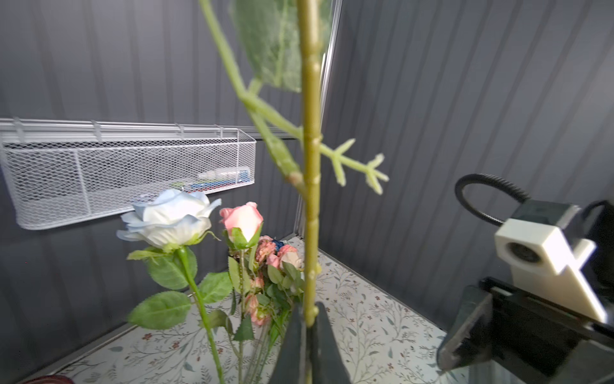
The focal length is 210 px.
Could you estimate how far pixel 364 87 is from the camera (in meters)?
0.750

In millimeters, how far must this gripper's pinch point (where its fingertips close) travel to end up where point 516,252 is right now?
187

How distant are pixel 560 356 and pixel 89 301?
77.3 cm

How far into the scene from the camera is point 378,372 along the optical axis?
54.4 centimetres

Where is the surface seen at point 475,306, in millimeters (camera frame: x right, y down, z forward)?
(156, 99, 199)

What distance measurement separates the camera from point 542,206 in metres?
0.165

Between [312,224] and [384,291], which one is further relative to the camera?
[384,291]

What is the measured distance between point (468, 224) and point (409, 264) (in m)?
0.230

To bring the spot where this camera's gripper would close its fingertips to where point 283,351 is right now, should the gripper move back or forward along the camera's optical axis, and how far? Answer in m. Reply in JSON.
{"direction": "back", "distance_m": 0.027}

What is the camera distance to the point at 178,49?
458 millimetres

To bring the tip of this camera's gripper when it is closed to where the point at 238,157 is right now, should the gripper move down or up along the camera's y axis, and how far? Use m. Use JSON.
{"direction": "up", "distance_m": 0.132}

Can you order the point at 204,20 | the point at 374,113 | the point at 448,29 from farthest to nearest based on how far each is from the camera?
1. the point at 374,113
2. the point at 448,29
3. the point at 204,20

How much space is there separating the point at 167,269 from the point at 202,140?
388 mm

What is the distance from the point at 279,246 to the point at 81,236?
1.647 feet

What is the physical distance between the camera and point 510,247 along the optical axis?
0.175 metres

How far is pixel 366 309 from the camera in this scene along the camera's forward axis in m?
0.709

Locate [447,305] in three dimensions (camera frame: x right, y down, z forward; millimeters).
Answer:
(467, 354, 717)

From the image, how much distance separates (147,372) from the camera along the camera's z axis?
1.532 feet

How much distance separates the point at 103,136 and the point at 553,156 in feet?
3.154

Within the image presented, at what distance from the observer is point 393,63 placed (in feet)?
2.232

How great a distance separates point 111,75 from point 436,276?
0.974m

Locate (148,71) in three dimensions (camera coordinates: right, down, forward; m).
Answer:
(-0.320, -0.227, 0.433)

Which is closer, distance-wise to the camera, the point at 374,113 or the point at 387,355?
the point at 387,355

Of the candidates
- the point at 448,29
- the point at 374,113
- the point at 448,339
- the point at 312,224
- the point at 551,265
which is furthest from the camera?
the point at 374,113

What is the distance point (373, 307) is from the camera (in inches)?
28.36

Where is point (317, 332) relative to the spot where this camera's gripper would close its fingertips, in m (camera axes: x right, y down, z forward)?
(0.004, -0.006, -0.019)
